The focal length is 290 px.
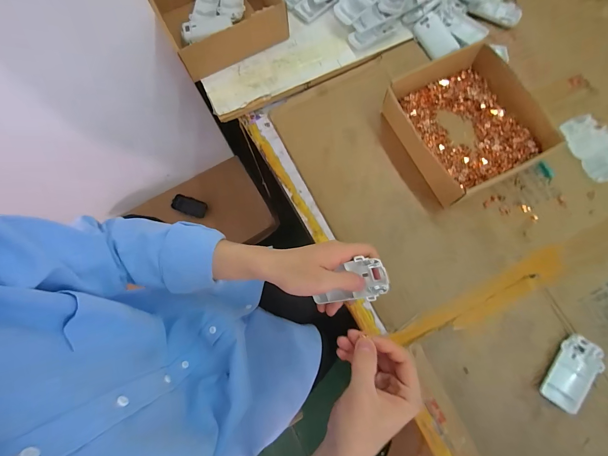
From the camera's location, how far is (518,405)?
15.09 inches

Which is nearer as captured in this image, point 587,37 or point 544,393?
point 544,393

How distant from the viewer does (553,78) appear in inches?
20.27

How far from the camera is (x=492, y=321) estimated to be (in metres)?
0.41

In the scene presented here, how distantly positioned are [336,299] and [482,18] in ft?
1.89

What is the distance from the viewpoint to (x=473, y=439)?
376mm

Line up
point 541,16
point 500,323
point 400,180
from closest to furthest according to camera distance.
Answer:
point 500,323, point 400,180, point 541,16

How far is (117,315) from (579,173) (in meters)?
0.68

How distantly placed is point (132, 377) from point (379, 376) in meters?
0.26

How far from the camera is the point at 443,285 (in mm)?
429

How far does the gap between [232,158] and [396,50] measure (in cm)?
56.8

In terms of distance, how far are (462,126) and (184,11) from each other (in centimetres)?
56.9

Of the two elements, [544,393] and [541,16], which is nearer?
[544,393]

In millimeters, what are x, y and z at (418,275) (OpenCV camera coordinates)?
(174, 72, 443)

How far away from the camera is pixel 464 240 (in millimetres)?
448

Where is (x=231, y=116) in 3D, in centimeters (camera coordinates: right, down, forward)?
(-12.9, -19.9, 51.6)

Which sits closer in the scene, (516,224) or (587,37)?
(516,224)

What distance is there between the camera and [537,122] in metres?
0.44

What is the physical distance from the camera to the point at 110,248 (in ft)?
1.15

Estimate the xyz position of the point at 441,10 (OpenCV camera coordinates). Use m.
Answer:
(0.249, -0.393, 0.525)

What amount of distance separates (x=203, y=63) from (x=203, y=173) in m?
0.47

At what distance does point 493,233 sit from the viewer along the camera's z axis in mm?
446

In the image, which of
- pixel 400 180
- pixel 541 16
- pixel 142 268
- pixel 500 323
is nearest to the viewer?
pixel 142 268
